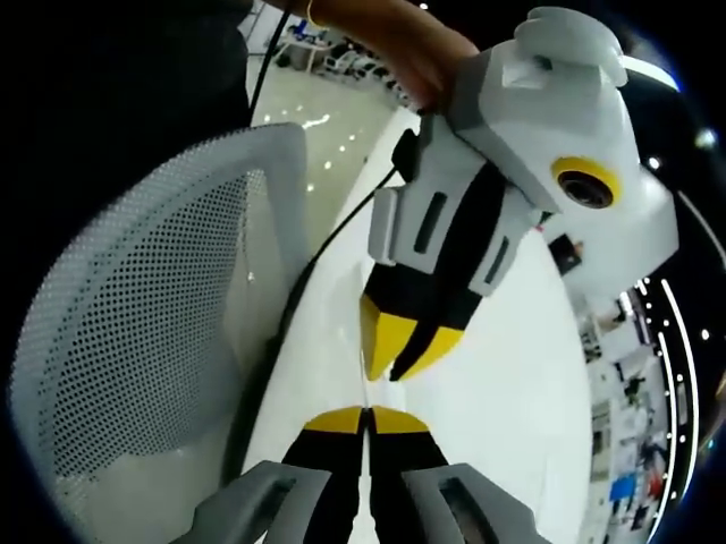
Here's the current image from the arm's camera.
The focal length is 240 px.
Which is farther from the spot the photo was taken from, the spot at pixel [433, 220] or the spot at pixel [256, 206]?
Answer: spot at pixel [256, 206]
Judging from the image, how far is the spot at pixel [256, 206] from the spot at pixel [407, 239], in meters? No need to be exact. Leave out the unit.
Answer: 0.16
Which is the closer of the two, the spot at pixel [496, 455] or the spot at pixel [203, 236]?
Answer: spot at pixel [203, 236]
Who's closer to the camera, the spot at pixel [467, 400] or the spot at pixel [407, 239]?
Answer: spot at pixel [407, 239]
